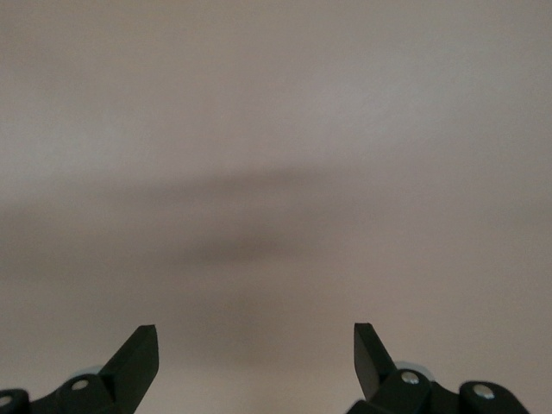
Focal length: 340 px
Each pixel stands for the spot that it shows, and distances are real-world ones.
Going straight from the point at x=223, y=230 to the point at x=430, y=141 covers 31.9 centimeters.
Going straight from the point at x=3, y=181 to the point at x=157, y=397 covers 44.7 centimeters.
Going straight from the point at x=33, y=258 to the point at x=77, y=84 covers 30.2 centimeters.
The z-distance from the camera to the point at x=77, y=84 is 49.0 centimeters.
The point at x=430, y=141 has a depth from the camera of 44.3 centimeters.
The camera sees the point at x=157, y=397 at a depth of 58.5 centimeters.
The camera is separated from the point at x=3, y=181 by 53.9 centimeters.
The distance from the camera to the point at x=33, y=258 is 56.2 centimeters.
